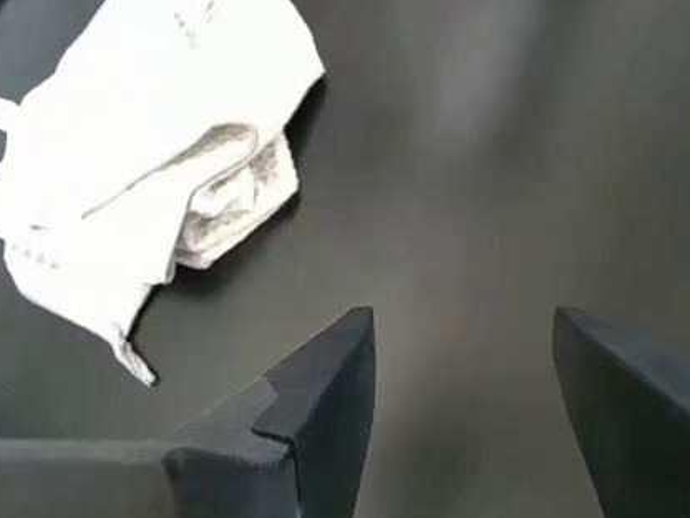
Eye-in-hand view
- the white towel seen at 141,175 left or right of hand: left
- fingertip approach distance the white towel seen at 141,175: 15.9 centimetres
